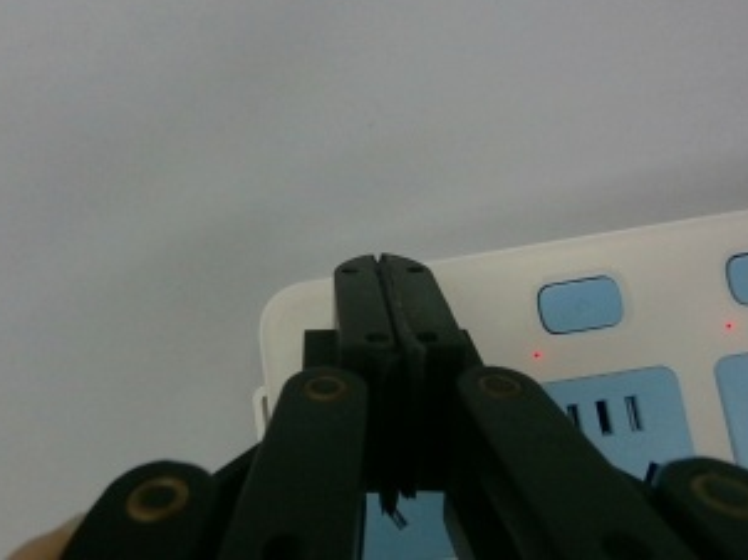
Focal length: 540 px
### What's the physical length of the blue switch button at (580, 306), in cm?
approx. 1.8 centimetres

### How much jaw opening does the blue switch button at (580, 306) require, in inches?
approx. 0.5 inches

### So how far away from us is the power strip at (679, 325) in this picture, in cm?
approx. 11.8 centimetres

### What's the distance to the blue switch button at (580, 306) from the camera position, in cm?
approx. 12.1 centimetres

